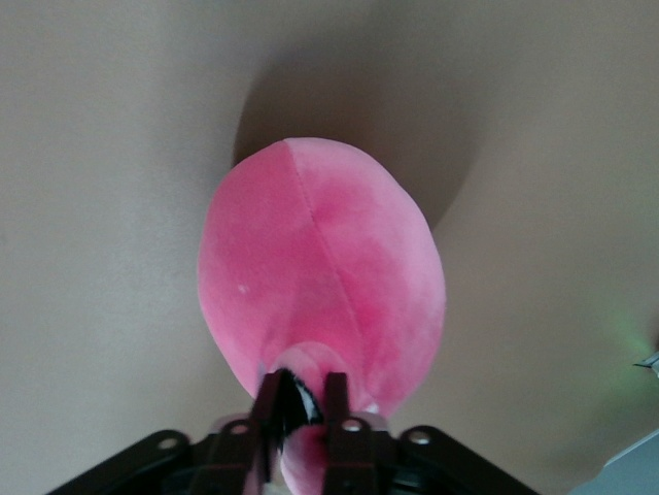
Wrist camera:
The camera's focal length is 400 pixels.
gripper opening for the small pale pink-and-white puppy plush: 12 cm
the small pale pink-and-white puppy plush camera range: 17 cm
